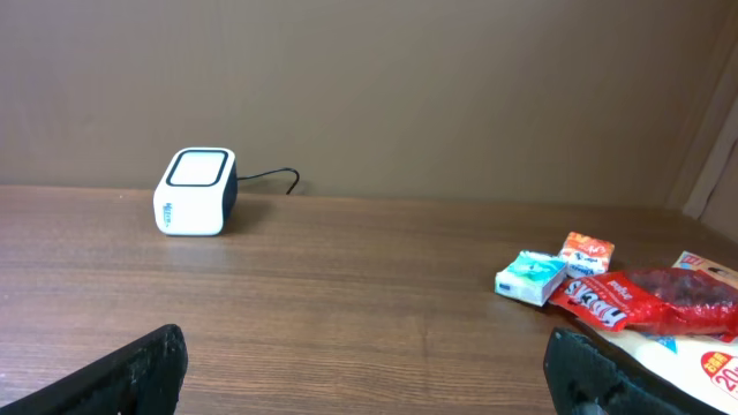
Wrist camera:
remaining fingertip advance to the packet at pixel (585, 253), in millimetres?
Along where the gripper points, the separation between its tips and the packet at pixel (585, 253) is 318 millimetres.
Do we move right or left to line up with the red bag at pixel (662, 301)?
The red bag at pixel (662, 301) is positioned to the gripper's right.
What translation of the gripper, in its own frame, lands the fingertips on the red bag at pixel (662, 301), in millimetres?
The hand-frame displacement from the fingertips to the red bag at pixel (662, 301) is 256 millimetres right, 137 millimetres down and 188 millimetres forward.
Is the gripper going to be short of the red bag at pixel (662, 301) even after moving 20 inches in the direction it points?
No
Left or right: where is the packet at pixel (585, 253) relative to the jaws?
For alignment with the packet at pixel (585, 253), the direction of travel is right.
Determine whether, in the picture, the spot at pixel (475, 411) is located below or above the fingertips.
In the picture, the spot at pixel (475, 411) is below the fingertips.
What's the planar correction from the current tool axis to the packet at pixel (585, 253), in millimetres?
In the end effector's frame, pointing the fingers straight at the packet at pixel (585, 253) calls for a shift of 265 millimetres right and 168 millimetres down.
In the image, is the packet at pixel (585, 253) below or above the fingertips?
In the image, the packet at pixel (585, 253) is above the fingertips.
